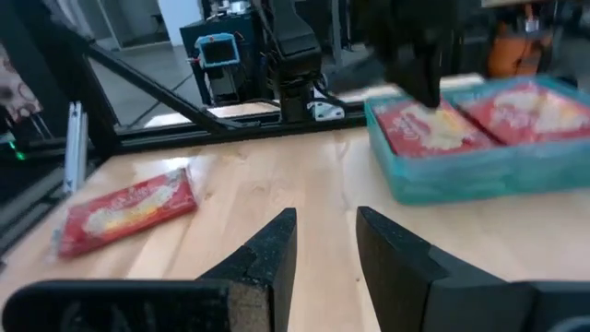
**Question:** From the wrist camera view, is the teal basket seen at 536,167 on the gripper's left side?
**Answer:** no

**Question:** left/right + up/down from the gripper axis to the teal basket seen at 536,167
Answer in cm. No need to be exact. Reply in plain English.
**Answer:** Shift 23 cm right and 5 cm down.

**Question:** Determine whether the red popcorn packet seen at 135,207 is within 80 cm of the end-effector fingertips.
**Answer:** yes

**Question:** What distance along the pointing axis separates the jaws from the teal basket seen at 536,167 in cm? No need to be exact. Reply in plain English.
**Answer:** Still 18 cm.

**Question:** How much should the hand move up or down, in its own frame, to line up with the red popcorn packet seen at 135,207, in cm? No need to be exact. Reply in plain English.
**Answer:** Shift 13 cm down.

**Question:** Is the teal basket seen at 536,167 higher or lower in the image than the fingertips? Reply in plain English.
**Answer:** In the image, the teal basket seen at 536,167 appears higher than the fingertips.

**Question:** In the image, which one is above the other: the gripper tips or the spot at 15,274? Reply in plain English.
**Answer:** The gripper tips appear above the spot at 15,274 in the image.

